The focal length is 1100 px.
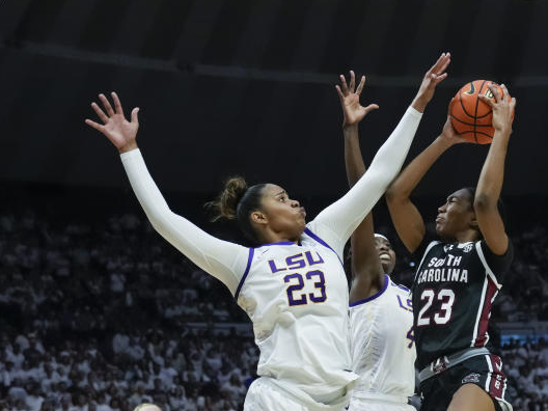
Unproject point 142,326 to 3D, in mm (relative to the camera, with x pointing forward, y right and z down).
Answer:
(23907, -2849, 2630)

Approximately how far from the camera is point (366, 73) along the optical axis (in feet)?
84.1

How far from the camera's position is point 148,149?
26713 millimetres

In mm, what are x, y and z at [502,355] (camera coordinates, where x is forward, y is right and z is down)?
(24303, 5148, 3372)

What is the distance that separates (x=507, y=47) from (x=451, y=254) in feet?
67.4

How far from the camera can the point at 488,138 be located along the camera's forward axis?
593cm

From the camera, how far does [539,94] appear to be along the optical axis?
26509 mm

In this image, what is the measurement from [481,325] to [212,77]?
20046mm

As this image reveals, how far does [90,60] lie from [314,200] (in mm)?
7399

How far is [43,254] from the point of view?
81.1ft

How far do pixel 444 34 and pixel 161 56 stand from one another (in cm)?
643

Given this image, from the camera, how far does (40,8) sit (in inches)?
902

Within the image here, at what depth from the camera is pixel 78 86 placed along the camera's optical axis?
24.8m

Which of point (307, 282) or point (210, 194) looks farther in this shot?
point (210, 194)

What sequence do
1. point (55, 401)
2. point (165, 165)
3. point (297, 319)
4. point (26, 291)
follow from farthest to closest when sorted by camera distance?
1. point (165, 165)
2. point (26, 291)
3. point (55, 401)
4. point (297, 319)

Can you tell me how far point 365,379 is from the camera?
20.4 feet

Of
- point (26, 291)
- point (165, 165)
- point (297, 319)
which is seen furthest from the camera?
point (165, 165)

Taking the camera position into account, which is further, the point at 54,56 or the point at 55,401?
the point at 54,56

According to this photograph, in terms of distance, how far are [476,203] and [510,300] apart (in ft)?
71.6

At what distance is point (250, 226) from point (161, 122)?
2125 centimetres

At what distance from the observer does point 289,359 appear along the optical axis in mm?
4666

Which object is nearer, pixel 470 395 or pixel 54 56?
pixel 470 395

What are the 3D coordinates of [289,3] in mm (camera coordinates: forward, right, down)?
(23994, 334, -4372)
